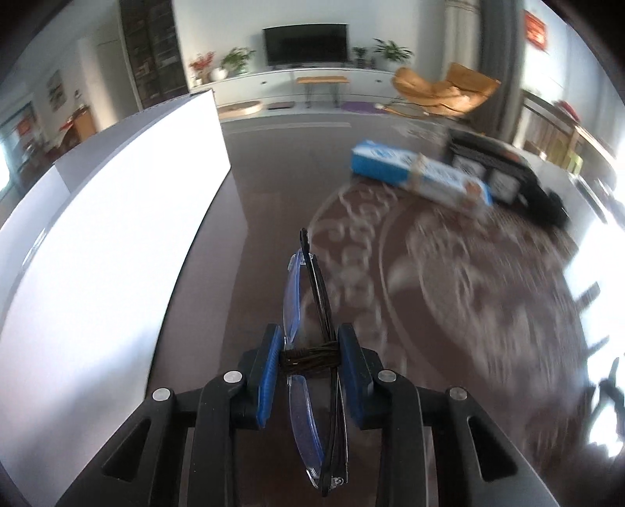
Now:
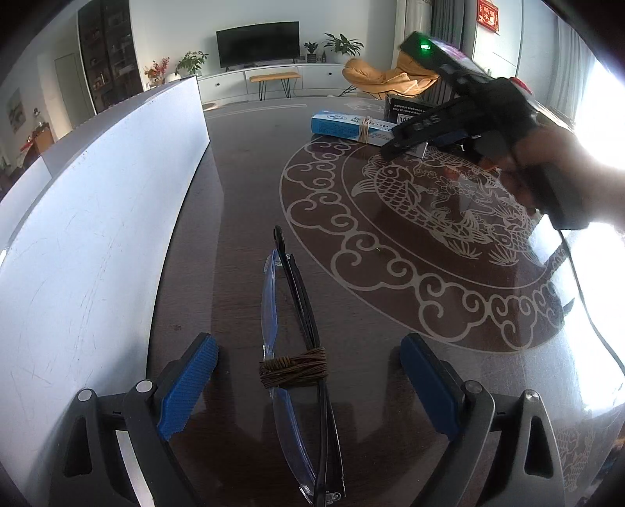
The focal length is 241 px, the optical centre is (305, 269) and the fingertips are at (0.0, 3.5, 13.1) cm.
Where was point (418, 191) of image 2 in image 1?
[472, 282]
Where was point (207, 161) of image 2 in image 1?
[227, 192]
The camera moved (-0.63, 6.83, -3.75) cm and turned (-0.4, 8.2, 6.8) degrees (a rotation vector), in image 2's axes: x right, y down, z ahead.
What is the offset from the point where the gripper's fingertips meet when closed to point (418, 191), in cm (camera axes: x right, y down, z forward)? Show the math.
In image 1: (472, 282)
Lens distortion: too large to triangulate
Depth by eye: about 20.3 cm
Right of the camera: about 10.8 cm
Down from the camera: about -7.5 cm
Offset = (right, down, depth) - fingertips = (10.8, -7.5, 20.3) - (0.0, 3.5, 13.1) = (10.8, -11.0, 7.2) cm
Would the fingertips close on that exact spot? no
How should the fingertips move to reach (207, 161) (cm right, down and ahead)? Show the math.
In image 1: (227, 192)
Lens distortion: too large to triangulate
Depth by eye: about 24.7 cm
Right of the camera: about -11.6 cm
Down from the camera: about -12.8 cm
Offset = (right, down, depth) - fingertips = (-11.6, -12.8, 24.7) - (0.0, 3.5, 13.1) = (-11.6, -16.3, 11.6) cm
Would the fingertips close on that exact spot? no
